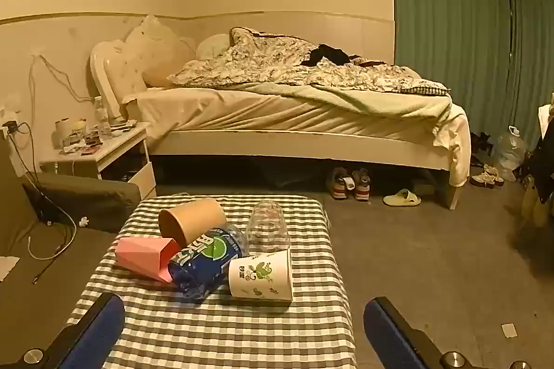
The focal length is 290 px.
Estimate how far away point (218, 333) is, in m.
0.344
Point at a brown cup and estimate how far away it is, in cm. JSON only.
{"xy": [191, 220], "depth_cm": 43.1}
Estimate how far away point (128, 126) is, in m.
1.271
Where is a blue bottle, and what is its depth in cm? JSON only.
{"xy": [207, 262], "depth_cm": 37.5}
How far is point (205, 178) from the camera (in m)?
1.833
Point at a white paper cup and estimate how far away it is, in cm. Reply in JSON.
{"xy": [261, 275], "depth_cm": 35.5}
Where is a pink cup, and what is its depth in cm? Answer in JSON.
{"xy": [146, 257], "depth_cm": 39.5}
